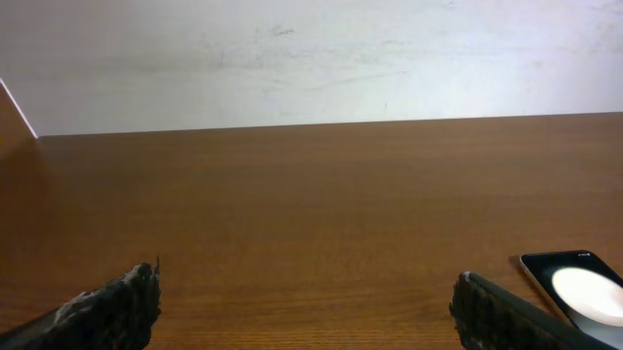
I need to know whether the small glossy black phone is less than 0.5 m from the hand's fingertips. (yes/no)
yes

